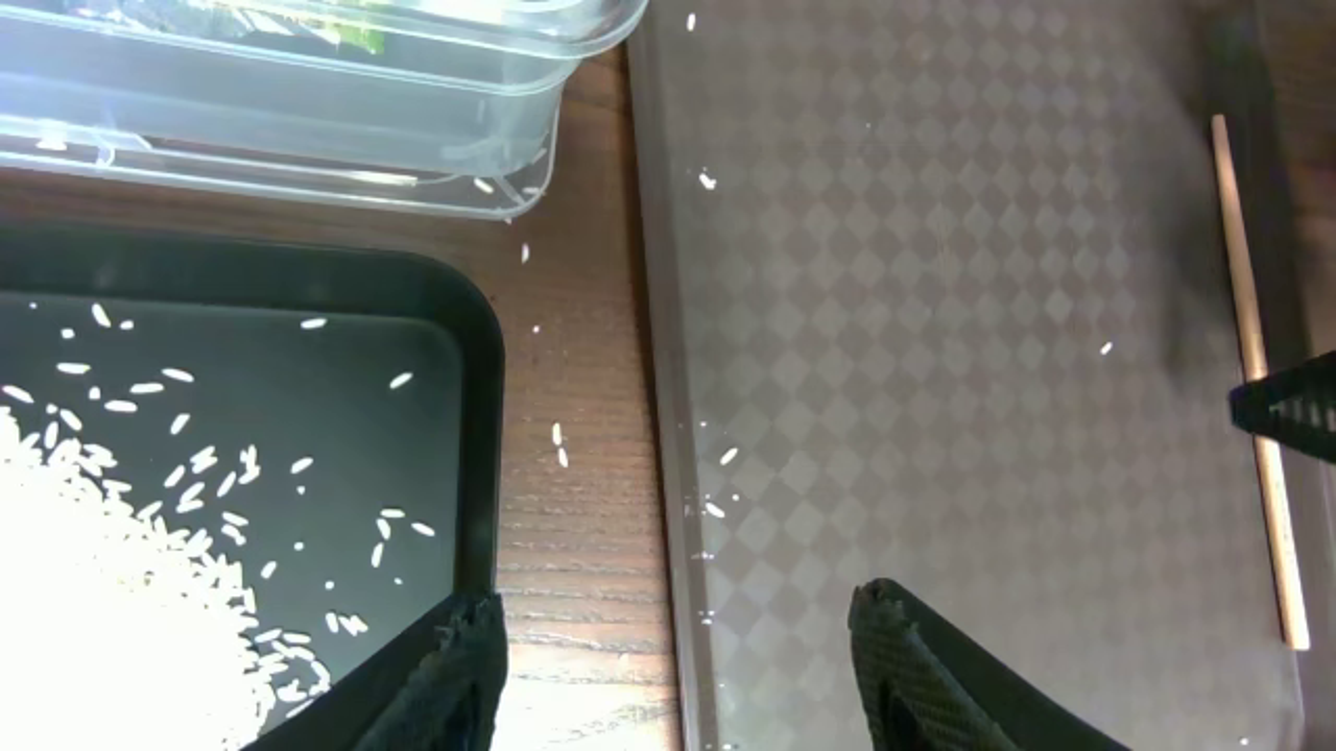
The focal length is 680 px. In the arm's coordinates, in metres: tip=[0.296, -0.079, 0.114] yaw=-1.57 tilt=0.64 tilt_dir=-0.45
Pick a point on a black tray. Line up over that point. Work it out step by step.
Black tray: pixel (289, 395)
Spot straight below the gripper: (546, 526)
Gap right in the picture ≈ -0.075 m
Gap up in the picture ≈ 0.038 m
Picture right, in the arm's axes = (cos(yaw), sin(yaw)) = (cos(-1.57), sin(-1.57)) = (0.001, -1.000)
Picture up, in the arm's axes = (-sin(yaw), cos(yaw)) = (1.000, 0.001)
Move = gap right × picture right + gap up × picture up = -0.075 × (0.001, -1.000) + 0.038 × (1.000, 0.001) = (0.038, 0.075) m
Target = tip + move = (0.296, -0.079) + (0.038, 0.075) = (0.334, -0.004) m
Distance to move = √(0.038² + 0.075²) = 0.084 m
Already lined up (within 0.02 m)? 0.084 ≥ 0.02, so no
